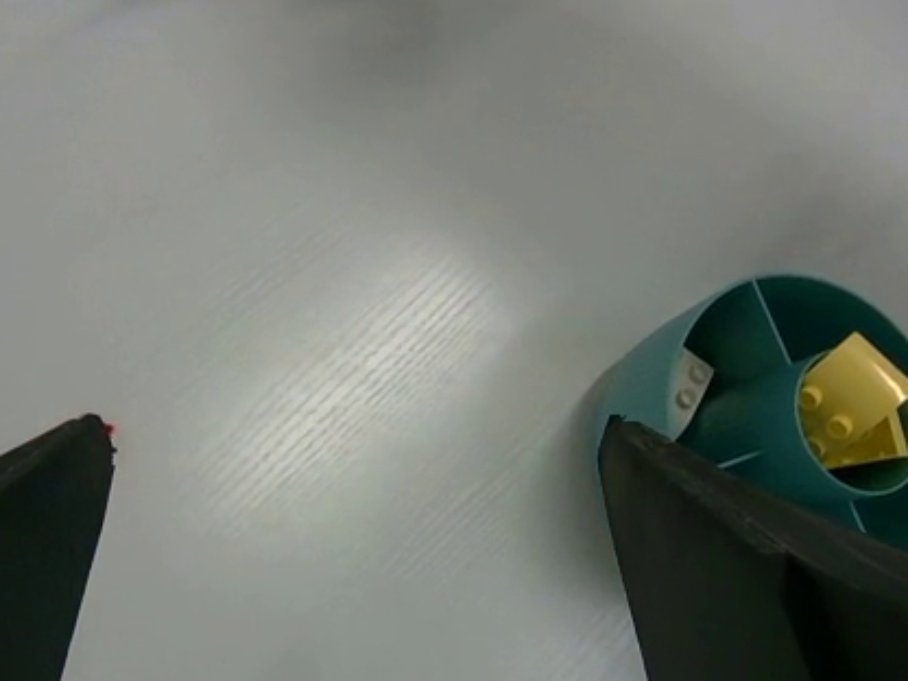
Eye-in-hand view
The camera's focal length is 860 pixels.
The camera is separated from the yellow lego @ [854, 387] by 0.34 m.
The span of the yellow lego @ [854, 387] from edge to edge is 0.04 m.
